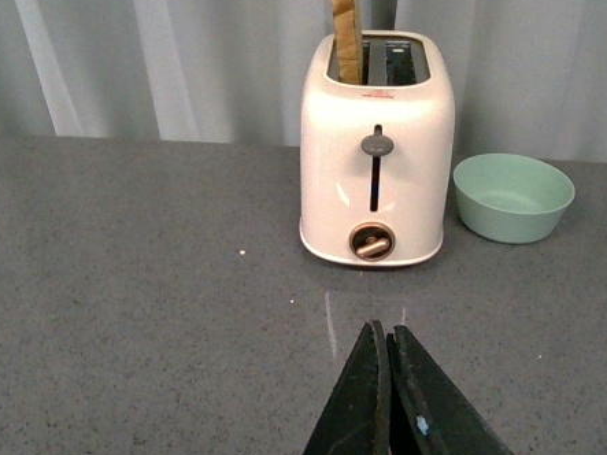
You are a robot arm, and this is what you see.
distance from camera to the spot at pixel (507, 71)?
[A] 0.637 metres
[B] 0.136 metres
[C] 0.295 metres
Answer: A
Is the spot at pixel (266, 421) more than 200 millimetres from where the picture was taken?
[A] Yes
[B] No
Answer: A
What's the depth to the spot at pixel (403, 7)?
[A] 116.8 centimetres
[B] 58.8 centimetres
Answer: B
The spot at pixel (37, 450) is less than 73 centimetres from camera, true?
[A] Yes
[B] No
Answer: A
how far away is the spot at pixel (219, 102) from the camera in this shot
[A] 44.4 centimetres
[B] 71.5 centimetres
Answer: B
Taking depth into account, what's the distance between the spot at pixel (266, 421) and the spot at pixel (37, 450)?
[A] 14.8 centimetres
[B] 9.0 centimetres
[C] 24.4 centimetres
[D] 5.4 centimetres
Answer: A
